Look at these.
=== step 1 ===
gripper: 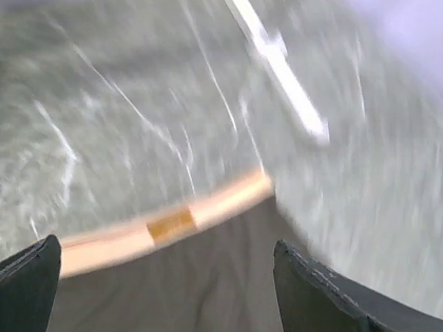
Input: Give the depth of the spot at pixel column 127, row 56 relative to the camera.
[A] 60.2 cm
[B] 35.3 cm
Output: A
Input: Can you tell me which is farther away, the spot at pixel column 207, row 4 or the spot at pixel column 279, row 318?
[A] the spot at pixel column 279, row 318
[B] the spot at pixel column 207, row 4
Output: B
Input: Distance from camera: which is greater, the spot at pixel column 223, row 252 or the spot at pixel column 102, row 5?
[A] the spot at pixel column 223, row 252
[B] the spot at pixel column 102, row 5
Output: B
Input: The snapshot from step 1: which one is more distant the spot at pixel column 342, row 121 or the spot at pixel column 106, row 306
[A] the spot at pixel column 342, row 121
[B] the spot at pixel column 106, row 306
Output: A
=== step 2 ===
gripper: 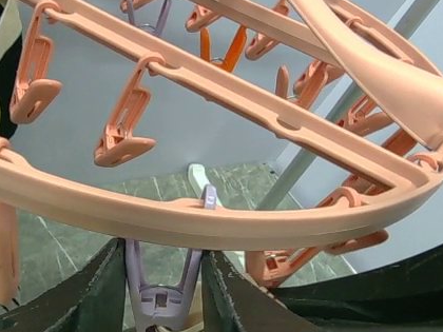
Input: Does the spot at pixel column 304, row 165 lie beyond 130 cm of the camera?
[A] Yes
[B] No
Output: B
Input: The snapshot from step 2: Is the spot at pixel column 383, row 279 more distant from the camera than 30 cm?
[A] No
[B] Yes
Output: A
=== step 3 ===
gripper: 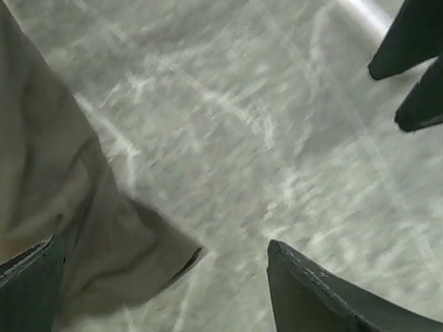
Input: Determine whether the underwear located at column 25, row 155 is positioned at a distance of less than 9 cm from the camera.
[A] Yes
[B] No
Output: B
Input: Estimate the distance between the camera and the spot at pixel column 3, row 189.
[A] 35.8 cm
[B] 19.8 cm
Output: B
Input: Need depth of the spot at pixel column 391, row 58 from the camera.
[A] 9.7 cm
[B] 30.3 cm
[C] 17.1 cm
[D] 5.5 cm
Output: B
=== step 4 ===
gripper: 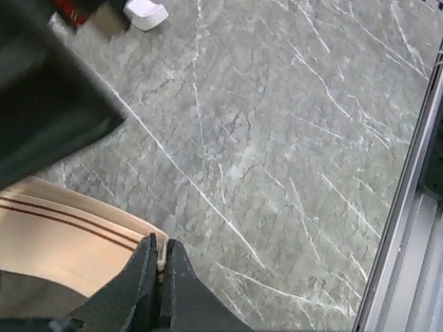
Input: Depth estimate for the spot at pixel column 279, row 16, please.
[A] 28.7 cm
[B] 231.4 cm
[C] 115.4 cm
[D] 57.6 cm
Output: D
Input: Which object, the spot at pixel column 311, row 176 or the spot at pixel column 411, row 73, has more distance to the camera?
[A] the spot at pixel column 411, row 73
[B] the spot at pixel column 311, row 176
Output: A
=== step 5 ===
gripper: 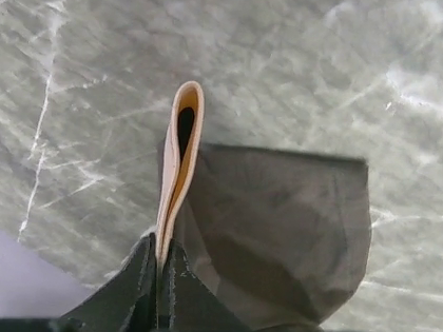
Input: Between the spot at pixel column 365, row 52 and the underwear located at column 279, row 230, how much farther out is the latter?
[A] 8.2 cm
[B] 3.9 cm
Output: A
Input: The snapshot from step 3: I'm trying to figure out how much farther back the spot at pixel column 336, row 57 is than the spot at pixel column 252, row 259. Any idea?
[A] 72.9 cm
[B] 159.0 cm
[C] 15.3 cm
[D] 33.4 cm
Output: C
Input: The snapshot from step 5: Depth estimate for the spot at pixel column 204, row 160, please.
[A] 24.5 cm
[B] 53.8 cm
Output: A
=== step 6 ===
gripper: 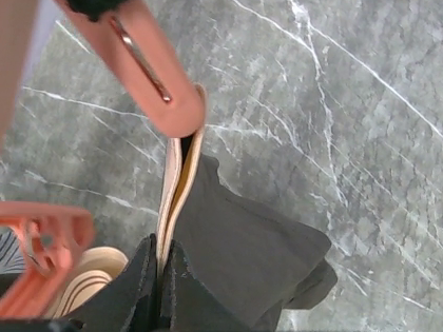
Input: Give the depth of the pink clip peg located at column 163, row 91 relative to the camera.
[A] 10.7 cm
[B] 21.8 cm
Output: A
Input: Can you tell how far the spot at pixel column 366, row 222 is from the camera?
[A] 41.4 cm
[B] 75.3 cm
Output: A
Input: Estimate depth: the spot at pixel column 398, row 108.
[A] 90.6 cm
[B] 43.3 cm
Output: B
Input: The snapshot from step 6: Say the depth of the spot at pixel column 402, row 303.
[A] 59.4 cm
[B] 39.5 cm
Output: B
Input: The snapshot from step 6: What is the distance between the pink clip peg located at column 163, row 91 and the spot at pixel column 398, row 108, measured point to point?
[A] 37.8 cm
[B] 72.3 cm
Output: A
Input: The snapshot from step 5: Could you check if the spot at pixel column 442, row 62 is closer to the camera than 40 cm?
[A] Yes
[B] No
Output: A
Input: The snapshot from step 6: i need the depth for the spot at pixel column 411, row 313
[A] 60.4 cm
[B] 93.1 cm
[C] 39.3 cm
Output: C
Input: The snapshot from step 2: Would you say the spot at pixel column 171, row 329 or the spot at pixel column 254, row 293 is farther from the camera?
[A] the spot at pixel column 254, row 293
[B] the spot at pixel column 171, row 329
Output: B
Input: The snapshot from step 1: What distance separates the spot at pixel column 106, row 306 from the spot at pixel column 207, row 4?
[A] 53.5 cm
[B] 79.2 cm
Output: A
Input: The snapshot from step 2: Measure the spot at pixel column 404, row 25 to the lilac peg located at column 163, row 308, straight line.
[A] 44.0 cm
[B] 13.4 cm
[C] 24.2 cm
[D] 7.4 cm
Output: A
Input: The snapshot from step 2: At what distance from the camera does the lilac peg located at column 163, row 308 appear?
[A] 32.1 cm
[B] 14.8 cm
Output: B
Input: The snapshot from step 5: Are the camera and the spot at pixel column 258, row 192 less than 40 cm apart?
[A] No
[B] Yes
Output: B
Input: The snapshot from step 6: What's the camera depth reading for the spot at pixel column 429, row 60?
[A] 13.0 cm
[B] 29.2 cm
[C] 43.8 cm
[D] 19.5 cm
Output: C
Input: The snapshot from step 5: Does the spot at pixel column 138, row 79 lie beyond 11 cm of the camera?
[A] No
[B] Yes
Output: B
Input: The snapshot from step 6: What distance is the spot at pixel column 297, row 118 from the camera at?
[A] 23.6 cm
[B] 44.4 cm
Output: B
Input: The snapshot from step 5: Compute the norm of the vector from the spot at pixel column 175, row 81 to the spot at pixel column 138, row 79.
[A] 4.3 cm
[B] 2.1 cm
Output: B
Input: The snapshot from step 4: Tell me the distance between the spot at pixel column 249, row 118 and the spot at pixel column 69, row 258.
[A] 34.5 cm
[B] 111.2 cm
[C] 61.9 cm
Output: A
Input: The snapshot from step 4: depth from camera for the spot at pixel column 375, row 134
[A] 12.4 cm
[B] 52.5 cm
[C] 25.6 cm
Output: B
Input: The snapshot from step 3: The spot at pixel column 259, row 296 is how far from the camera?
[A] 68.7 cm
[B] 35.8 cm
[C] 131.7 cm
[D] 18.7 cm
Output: B
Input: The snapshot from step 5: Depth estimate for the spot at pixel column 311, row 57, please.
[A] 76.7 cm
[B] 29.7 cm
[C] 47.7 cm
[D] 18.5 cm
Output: D
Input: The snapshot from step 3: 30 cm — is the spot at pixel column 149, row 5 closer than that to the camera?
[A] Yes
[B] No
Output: B
